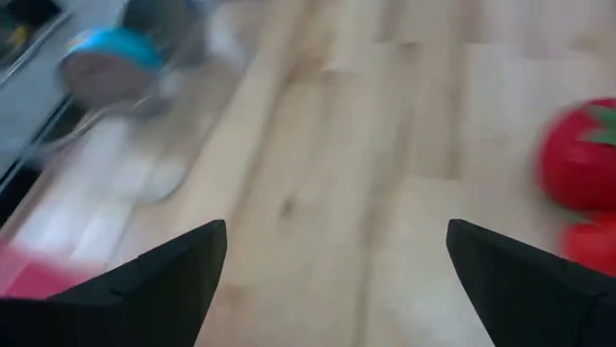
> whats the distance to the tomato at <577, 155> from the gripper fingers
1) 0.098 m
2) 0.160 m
2
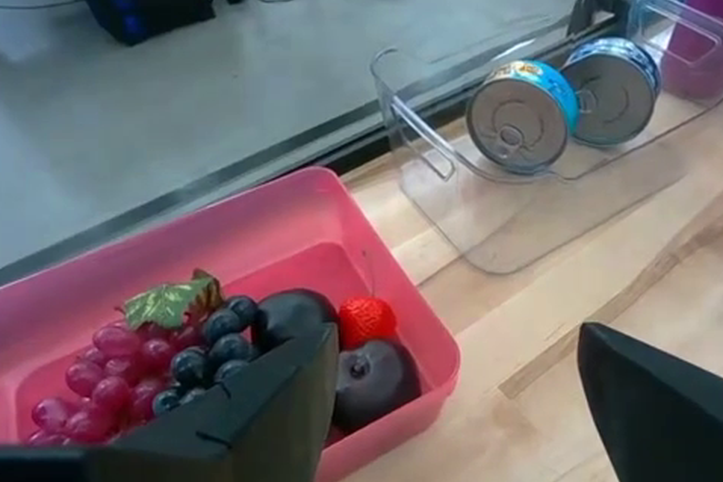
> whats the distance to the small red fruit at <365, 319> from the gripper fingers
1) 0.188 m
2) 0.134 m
1
